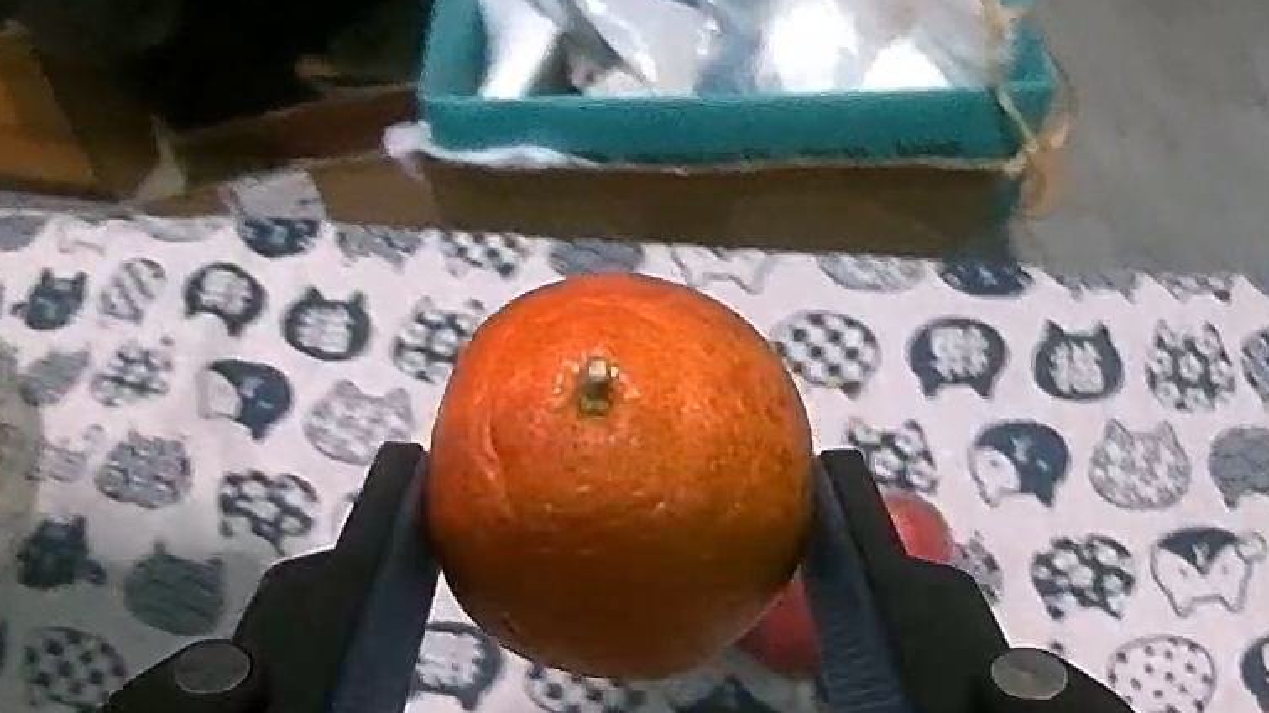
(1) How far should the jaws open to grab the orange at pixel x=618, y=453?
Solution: About 1.6 inches, judging by the image.
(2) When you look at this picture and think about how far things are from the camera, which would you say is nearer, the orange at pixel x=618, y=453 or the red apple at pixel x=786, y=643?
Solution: Going with the orange.
